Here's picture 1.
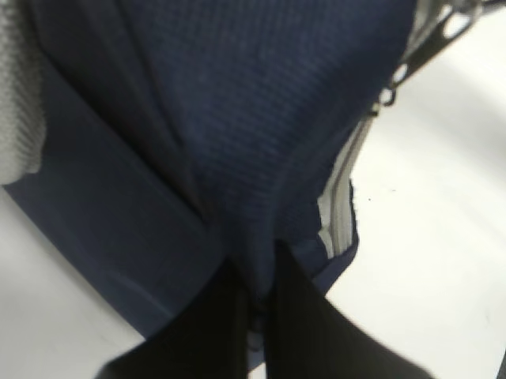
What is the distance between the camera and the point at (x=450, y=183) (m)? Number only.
0.36
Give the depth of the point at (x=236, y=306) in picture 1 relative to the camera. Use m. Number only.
0.08
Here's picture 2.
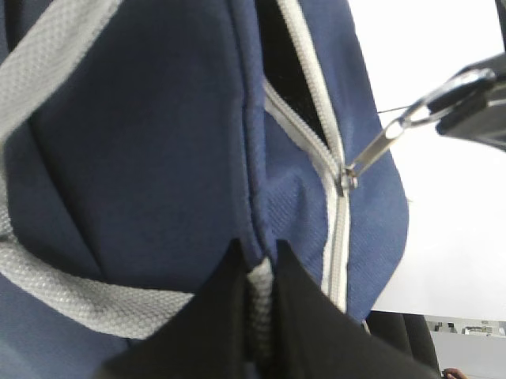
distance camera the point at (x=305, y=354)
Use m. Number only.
0.06
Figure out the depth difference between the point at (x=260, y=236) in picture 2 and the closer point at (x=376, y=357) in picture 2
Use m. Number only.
0.05
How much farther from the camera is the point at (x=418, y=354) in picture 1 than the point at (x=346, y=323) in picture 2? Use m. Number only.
0.20
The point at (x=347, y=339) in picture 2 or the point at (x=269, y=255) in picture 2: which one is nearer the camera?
point at (x=347, y=339) in picture 2
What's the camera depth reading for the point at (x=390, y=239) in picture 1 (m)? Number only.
0.31
